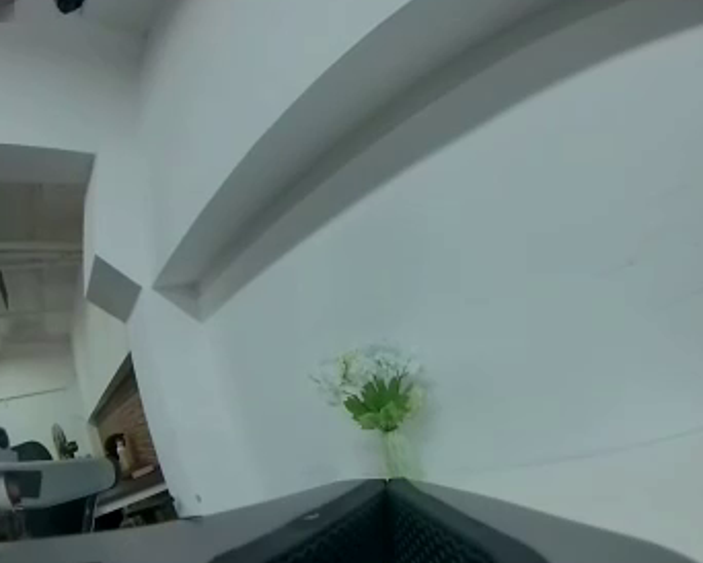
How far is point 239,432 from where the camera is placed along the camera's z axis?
3.237 feet

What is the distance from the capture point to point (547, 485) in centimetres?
33.8

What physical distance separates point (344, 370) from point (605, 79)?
0.613m

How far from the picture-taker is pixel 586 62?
0.365 metres

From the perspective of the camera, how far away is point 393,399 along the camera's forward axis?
1.584 ft

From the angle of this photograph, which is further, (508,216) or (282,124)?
(282,124)

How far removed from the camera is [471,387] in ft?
1.576

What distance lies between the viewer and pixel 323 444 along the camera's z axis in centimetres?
71.3

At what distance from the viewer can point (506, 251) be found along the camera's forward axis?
0.452 meters

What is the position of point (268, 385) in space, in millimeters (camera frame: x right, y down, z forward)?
(-245, 293, 857)

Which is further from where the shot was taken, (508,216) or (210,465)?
(210,465)

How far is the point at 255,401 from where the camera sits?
904 millimetres

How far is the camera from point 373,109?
0.614 meters

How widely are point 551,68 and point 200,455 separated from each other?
1360 millimetres

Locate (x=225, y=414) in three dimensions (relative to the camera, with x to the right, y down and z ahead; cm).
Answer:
(-47.0, 46.8, 104.0)

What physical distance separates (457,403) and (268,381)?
1.852 ft

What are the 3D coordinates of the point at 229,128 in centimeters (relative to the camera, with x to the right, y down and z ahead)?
(-29.0, -36.3, 69.8)

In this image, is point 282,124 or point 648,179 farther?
point 282,124

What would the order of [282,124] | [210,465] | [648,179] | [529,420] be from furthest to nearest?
[210,465] → [282,124] → [529,420] → [648,179]

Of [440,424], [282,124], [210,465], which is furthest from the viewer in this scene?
[210,465]

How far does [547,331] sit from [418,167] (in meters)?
0.367

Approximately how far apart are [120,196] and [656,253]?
5.178 feet

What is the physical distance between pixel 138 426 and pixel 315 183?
8.594 feet
